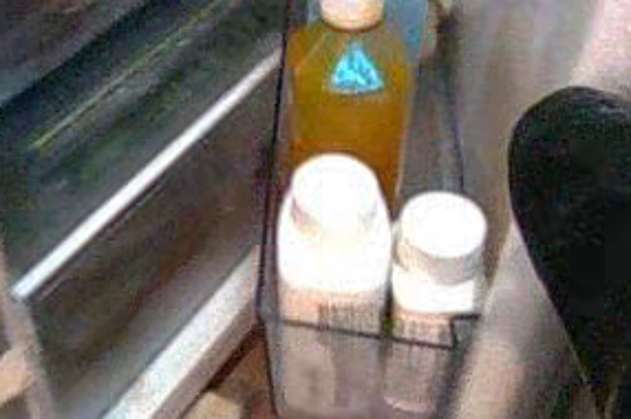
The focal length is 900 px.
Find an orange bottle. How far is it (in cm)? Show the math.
Position in the image: (349, 69)
Edges: (288, 75), (410, 91)
Size in the image = √((410 - 288)² + (91 - 75)²) = 123 px
True size ≈ 6.0 cm
Distance from the camera = focal length · true size / size in the image = 900 · 6.0 / 123 = 43.9 cm
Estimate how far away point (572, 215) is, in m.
0.089
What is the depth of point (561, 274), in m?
0.091
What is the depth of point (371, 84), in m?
0.429
